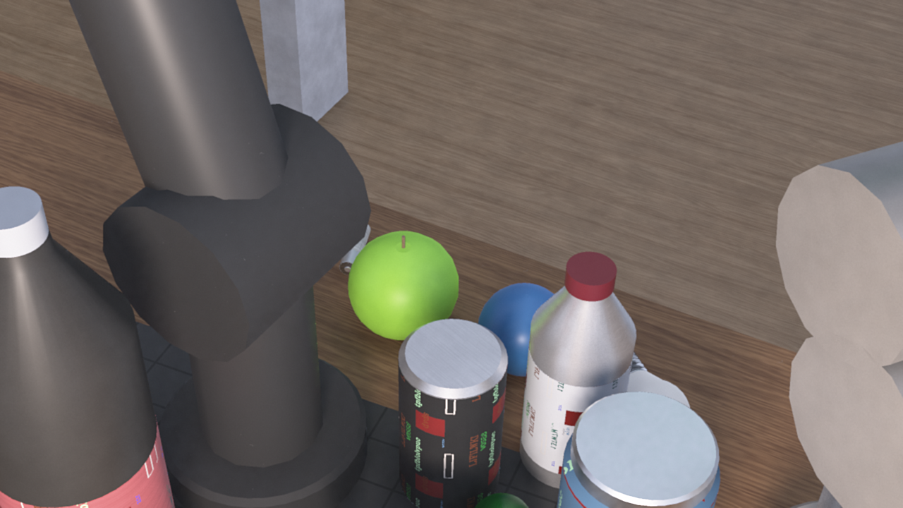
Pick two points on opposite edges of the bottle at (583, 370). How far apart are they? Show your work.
Real size ≈ 6.3 cm
Opposite edges: (527, 365), (629, 375)
Size in the image = √((629 − 527)² + (375 − 365)²) = 102 px
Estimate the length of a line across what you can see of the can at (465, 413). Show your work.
Real size ≈ 6.4 cm
Opposite edges: (398, 413), (503, 413)
Size in the image = 503 − 398 = 105 px
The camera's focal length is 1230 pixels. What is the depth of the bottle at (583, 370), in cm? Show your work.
Depth = focal length × real size ÷ size in the image = 1230 × 6.3 ÷ 102 = 76.0 cm
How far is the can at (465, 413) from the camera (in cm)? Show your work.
Depth = focal length × real size ÷ size in the image = 1230 × 6.4 ÷ 105 = 75.0 cm
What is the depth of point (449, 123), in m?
2.384
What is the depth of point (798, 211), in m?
0.596
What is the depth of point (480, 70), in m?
2.526
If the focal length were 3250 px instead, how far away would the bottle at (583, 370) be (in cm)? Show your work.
Depth = focal length × real size ÷ size in the image = 3250 × 6.3 ÷ 102 = 200.7 cm
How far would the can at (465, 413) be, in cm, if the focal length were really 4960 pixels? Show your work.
Depth = focal length × real size ÷ size in the image = 4960 × 6.4 ÷ 105 = 302.3 cm
